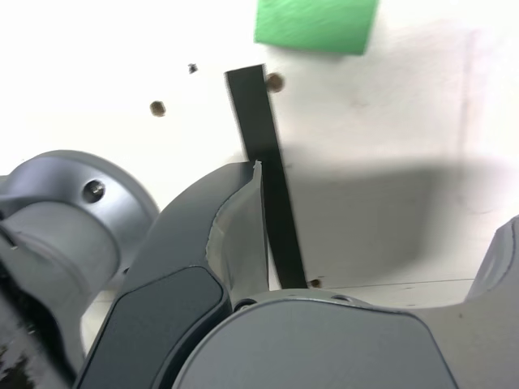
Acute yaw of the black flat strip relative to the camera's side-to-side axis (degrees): 77°
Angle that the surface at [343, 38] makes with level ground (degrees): 1°
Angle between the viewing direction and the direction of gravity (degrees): 30°
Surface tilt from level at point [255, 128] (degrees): 0°
